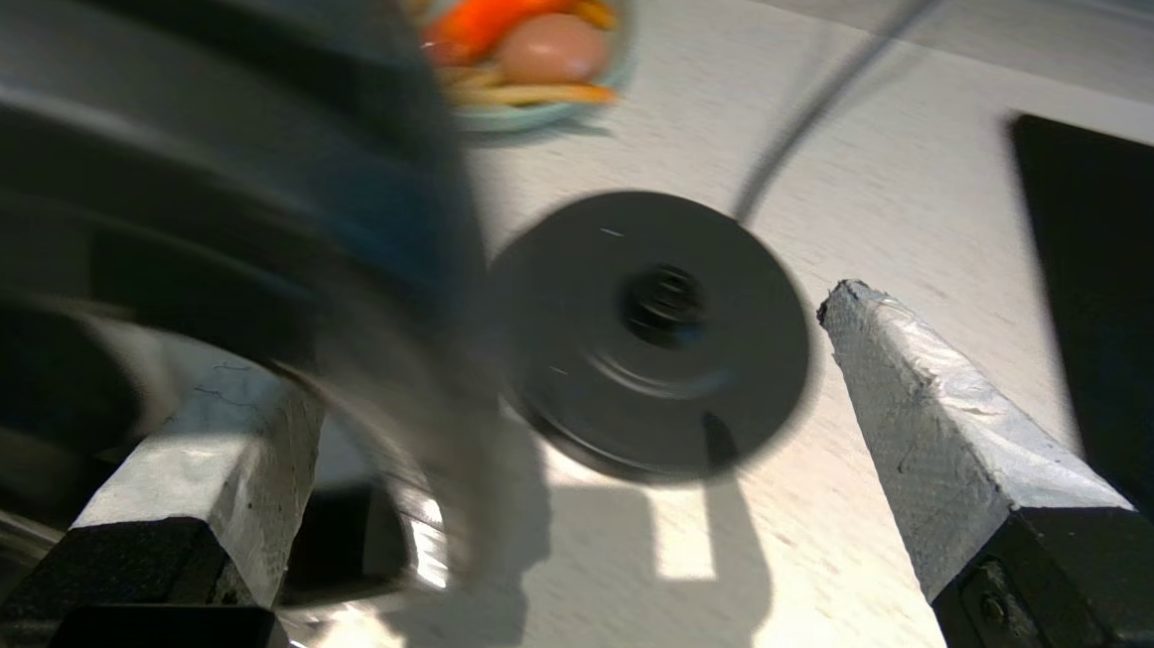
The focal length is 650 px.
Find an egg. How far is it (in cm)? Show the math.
Pixel: (552, 52)
Opposite edges: (499, 49), (608, 49)
Apparent size = 608 - 499 = 109 px
Real size ≈ 5.7 cm
Distance from the camera = focal length * real size / apparent size = 650 * 5.7 / 109 = 34.0 cm
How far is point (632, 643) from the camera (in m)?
0.220
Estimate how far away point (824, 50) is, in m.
0.407
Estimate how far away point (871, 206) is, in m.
0.342
